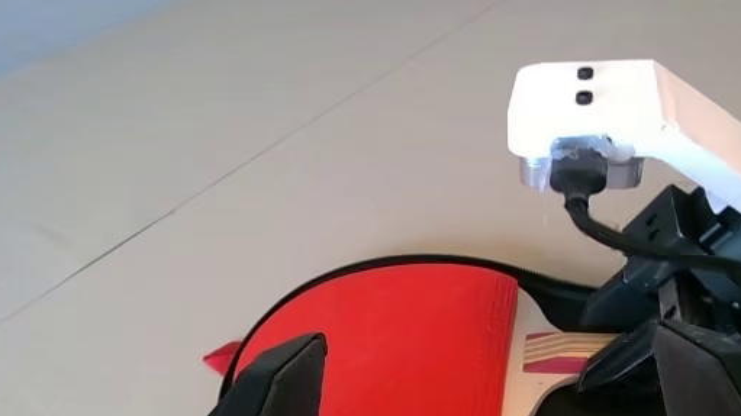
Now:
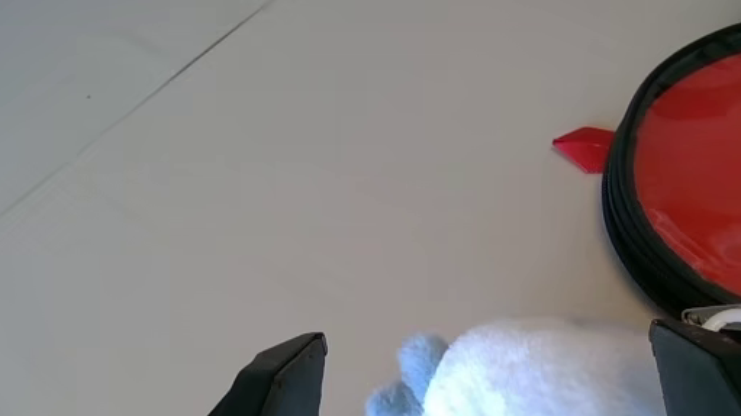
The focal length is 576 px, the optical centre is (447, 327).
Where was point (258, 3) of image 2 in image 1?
[164, 193]
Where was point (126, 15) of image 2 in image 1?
[35, 195]
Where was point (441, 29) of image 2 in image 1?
[326, 229]
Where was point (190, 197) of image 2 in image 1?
[69, 379]
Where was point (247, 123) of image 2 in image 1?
[137, 307]
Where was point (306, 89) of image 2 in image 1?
[198, 276]
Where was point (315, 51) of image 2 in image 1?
[211, 241]
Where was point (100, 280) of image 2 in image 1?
out of view
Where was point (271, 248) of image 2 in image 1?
out of view
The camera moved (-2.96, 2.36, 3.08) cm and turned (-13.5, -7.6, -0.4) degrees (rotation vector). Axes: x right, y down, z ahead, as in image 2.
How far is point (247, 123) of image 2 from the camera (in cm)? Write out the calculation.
In image 1: (137, 307)
Lens distortion: small
With the camera's turn undone = (137, 307) rotated by (13.5, 7.6, 0.4) degrees = (221, 171)
Shift in y = 171 - 123 = 48 px
Pixels from centre = 171 - 327 = -156 px
Depth = (focal length * move down - pixels from centre * move ahead) / shift = (576 * 2.36 - (-156) * 3.08) / 48 = (1359.36 - (-480.48)) / 48 = 1839.84 / 48 = 38.3 cm
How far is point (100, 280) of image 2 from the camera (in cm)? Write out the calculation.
In image 1: out of view, so can't triangulate
Estimated depth: about 33.1 cm
